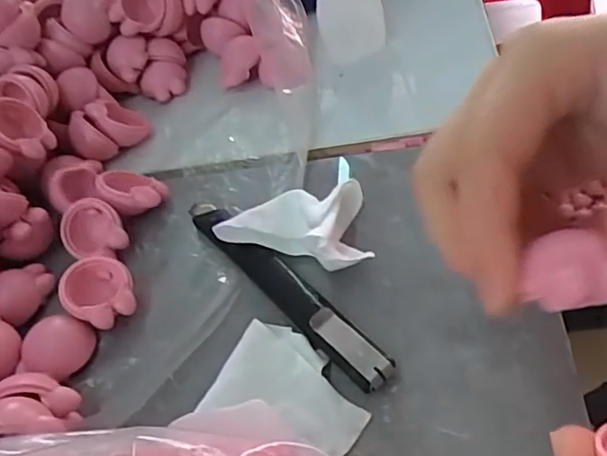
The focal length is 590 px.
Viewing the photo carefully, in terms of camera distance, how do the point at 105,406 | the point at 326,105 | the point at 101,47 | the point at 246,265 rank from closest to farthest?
1. the point at 105,406
2. the point at 246,265
3. the point at 326,105
4. the point at 101,47

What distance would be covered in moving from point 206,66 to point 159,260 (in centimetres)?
14.9

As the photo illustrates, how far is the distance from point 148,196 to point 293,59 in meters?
0.116

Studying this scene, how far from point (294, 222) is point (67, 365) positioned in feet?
0.359

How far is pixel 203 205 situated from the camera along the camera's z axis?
28.8 cm

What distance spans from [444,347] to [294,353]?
0.055 meters

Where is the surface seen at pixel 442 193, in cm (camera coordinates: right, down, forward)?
(4.2, -1.0, 17.5)

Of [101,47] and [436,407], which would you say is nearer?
[436,407]

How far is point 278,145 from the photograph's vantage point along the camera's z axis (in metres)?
0.310

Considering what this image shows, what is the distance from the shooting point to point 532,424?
0.190 m

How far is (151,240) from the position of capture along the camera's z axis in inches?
11.28

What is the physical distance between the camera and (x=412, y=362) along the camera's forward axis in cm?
21.4

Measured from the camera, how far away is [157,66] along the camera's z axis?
354 mm

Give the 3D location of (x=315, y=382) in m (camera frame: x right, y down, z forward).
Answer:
(0.004, 0.056, 0.212)

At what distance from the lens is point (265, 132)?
316 millimetres

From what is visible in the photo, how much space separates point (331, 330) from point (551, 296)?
0.094 meters

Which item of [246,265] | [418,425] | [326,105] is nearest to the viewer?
[418,425]

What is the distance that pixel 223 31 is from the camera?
35.8 cm

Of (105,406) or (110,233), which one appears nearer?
(105,406)

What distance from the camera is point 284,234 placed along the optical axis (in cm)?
25.2

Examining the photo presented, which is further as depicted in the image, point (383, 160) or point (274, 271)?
point (383, 160)

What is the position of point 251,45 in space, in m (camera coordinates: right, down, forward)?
(-0.030, -0.105, 0.339)

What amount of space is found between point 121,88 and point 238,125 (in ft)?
0.286
